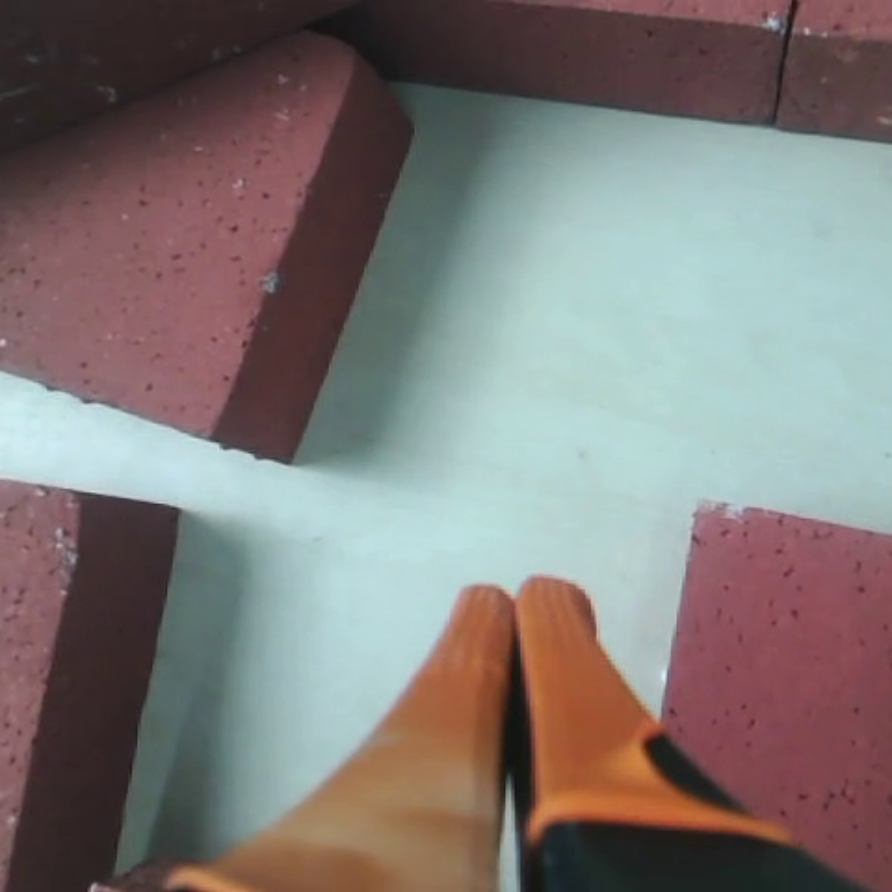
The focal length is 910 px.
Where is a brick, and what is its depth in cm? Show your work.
Pixel: (168, 268)
Endpoints: (88, 397), (202, 73)
Size in the image = √((202 − 88)² + (397 − 73)²) = 343 px
Physical size ≈ 9.8 cm
Depth = focal length × physical size ÷ size in the image = 910 × 9.8 ÷ 343 = 26.0 cm
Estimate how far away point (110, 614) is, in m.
0.259
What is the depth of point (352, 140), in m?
0.268
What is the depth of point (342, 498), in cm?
28.3
